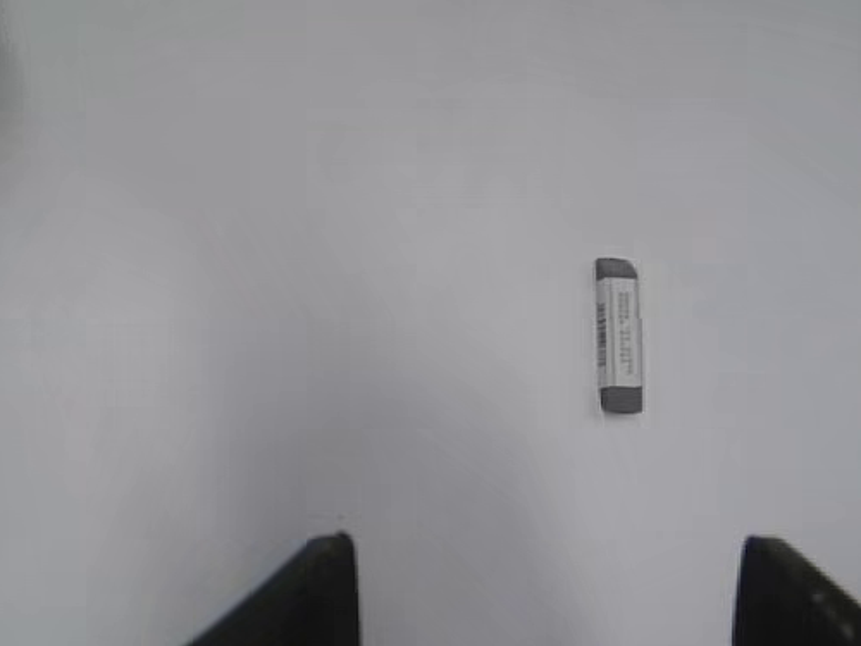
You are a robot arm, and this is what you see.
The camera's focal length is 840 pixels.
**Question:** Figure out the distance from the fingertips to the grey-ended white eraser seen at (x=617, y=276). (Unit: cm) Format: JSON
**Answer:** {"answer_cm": 23.2}

